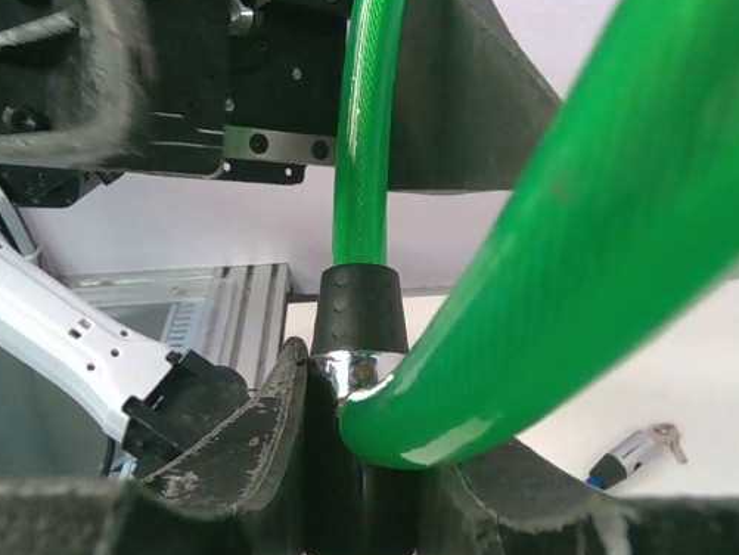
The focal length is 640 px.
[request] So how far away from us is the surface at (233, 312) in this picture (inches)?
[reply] 28.1 inches
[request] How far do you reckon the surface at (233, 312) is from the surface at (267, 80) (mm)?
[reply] 549 millimeters
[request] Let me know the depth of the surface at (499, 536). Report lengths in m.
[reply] 0.050 meters
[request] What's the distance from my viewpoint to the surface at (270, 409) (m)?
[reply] 0.103 meters
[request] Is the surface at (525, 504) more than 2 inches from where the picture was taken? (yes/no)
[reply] yes
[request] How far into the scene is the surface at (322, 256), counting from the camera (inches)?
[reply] 30.3 inches
